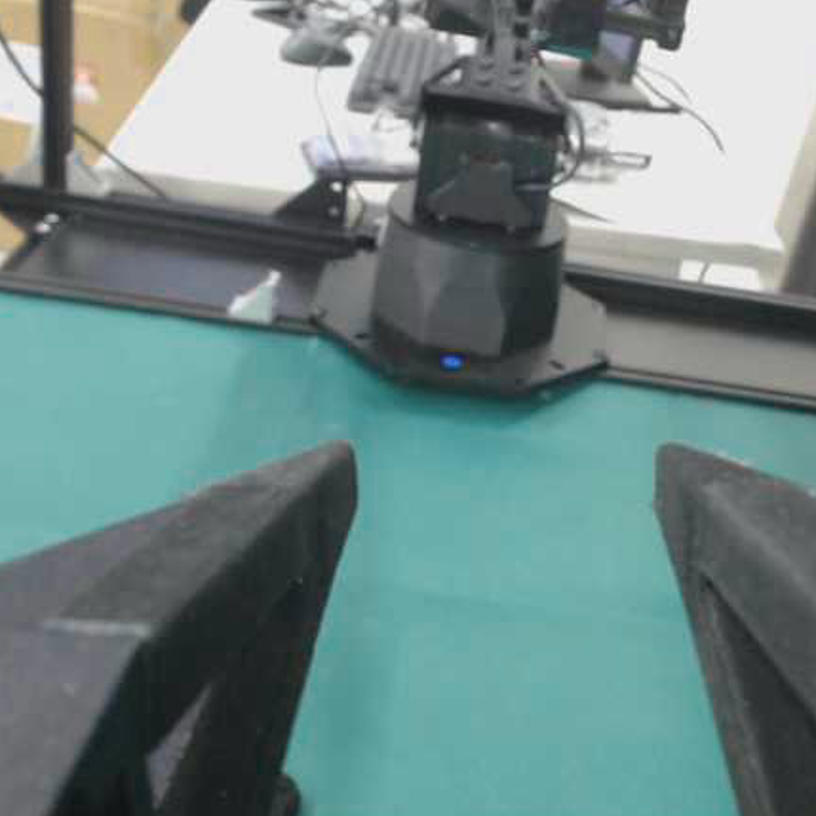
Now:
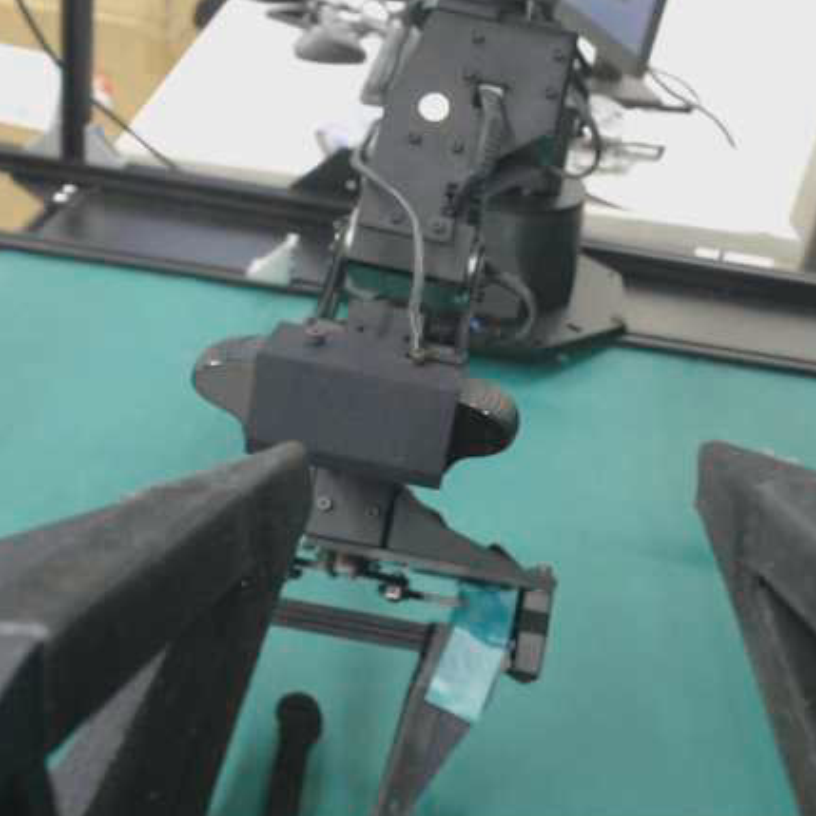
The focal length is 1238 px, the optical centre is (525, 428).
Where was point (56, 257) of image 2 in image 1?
[40, 297]
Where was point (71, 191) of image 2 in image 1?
[54, 220]
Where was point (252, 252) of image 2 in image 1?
[235, 286]
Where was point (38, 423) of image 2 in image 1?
[21, 480]
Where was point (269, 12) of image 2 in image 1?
[254, 10]
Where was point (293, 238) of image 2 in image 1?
[276, 276]
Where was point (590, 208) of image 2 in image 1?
[574, 220]
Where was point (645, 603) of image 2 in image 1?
[622, 662]
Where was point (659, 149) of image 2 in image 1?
[645, 158]
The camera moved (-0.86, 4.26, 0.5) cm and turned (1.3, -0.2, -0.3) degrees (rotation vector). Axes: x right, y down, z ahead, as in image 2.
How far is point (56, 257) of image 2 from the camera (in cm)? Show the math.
In image 1: (40, 297)
Lens distortion: small
Without the rotation = (40, 297) rotated by (-1.3, 0.2, 0.3) degrees = (47, 323)
Disparity in y = 323 − 257 = 66 px
Pixels from centre = 323 − 428 = -105 px
Depth = (focal length × move down − pixels from centre × move ahead) ÷ disparity = (1238 × 4.26 − (-105) × 0.5) ÷ 66 = (5273.88 − (-52.5)) ÷ 66 = 5326.38 ÷ 66 = 80.7 cm
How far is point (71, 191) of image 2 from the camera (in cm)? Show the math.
In image 1: (54, 220)
Lens distortion: small
Without the rotation = (54, 220) rotated by (-1.3, 0.2, 0.3) degrees = (62, 247)
Disparity in y = 247 − 191 = 56 px
Pixels from centre = 247 − 428 = -181 px
Depth = (focal length × move down − pixels from centre × move ahead) ÷ disparity = (1238 × 4.26 − (-181) × 0.5) ÷ 56 = (5273.88 − (-90.5)) ÷ 56 = 5364.38 ÷ 56 = 95.8 cm
